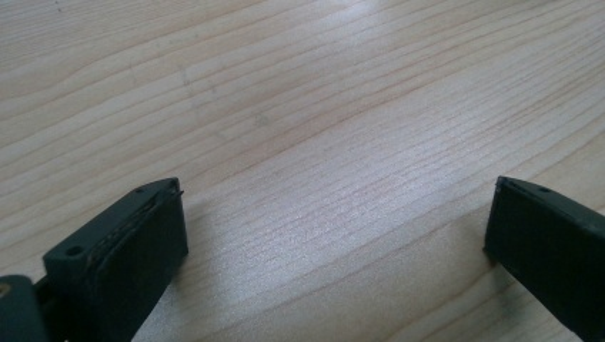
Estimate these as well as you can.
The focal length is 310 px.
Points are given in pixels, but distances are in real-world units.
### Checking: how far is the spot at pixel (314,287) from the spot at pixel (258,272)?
0.7 in.

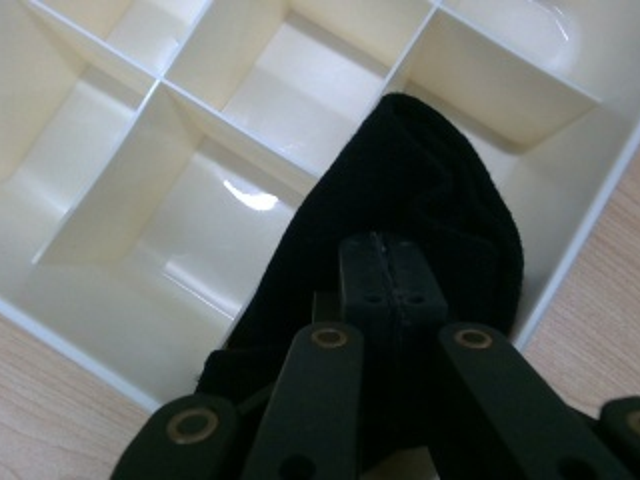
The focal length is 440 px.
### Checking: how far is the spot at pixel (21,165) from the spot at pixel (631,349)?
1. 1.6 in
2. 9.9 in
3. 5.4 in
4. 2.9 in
2

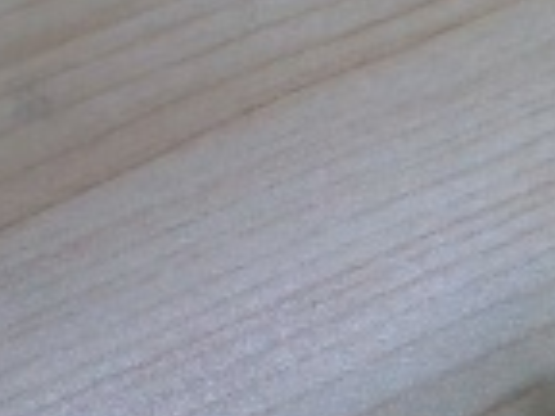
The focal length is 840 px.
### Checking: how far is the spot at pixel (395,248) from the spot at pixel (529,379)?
0.9 in.

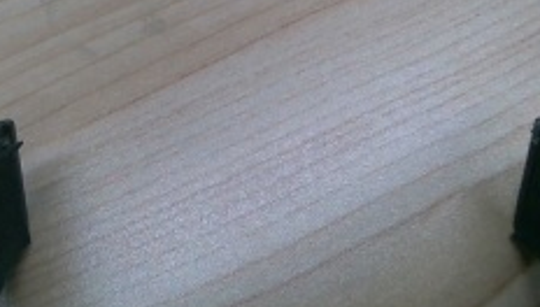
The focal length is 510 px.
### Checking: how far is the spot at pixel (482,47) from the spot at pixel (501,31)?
0.3 in.

